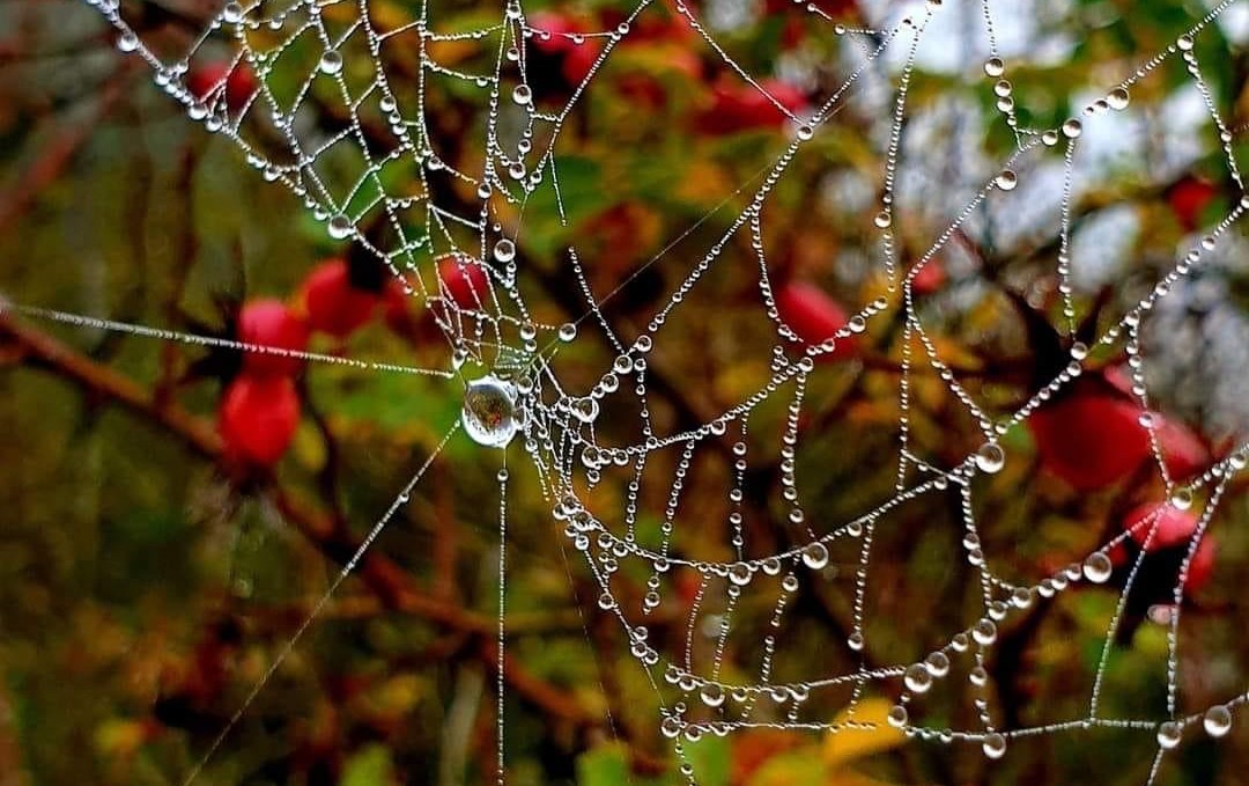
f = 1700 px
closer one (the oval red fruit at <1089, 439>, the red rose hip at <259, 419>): The oval red fruit
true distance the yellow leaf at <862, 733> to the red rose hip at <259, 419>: 4 inches
